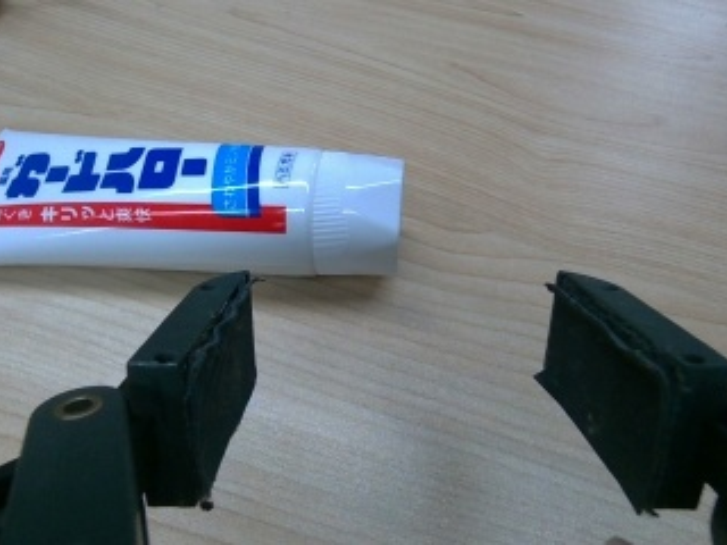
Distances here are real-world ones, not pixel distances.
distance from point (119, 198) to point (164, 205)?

15 millimeters

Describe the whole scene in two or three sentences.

A white tube with blue Japanese lettering, a red stripe and a white cap lies on its side on a light wood-grain surface, running out of view at the left. Two dark gripper fingers with worn-looking pads reach in from the lower left and lower right, with an open gap between them.

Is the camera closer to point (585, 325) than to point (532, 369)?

Yes

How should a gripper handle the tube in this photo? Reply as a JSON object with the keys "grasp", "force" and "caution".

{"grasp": "close the fingers across the tube's width, on opposite sides of its body or cap", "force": "gentle but firm enough not to slip", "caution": "avoid squeezing the soft body hard, as the contents could be pushed out"}

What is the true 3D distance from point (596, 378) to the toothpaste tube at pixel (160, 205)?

It's about 121 millimeters.

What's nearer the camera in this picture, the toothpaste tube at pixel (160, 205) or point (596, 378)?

Looks like point (596, 378).

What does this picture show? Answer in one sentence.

It shows an open two-fingered gripper near a white, capped tube with Japanese writing that is lying on a wood-grain surface.

